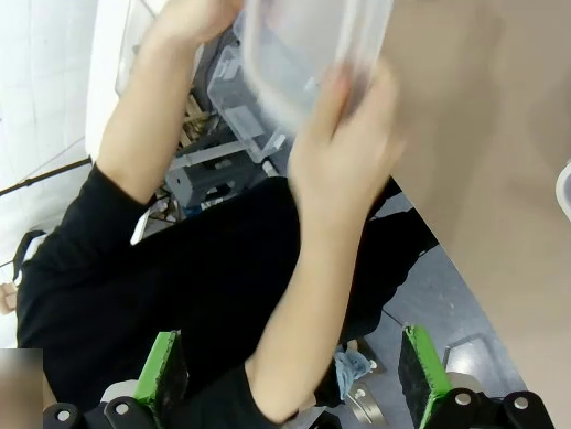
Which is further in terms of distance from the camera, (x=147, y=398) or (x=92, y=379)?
(x=92, y=379)

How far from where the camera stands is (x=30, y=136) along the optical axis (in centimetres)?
202.8

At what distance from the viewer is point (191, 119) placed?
7.434 feet

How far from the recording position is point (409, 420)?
2158 millimetres

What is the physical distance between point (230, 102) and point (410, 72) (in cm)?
169.7

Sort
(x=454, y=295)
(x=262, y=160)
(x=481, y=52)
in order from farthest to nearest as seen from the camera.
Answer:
(x=262, y=160)
(x=454, y=295)
(x=481, y=52)

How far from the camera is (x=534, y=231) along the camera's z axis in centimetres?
44.3

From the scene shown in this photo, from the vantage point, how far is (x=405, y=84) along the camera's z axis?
50.8 cm

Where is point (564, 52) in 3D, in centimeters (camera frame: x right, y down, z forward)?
(30.7, -17.9, 33.6)

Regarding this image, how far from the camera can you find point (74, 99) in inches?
81.17

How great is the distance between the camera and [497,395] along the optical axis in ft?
5.234

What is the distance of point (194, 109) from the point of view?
2.288 metres

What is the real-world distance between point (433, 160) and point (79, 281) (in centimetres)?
51.5

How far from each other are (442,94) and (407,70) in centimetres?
5.9

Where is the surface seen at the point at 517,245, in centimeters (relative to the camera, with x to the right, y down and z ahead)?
(30.7, 3.9, 46.7)

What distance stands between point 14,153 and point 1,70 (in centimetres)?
65.7

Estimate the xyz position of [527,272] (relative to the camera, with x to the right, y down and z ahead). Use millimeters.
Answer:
(326, 77, 467)

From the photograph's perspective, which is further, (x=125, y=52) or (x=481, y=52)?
(x=125, y=52)

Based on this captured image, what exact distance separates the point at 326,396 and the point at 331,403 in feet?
0.151

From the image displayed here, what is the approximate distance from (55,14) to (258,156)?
4.150 ft

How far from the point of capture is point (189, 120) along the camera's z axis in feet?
7.438

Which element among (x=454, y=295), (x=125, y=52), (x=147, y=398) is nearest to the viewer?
(x=147, y=398)
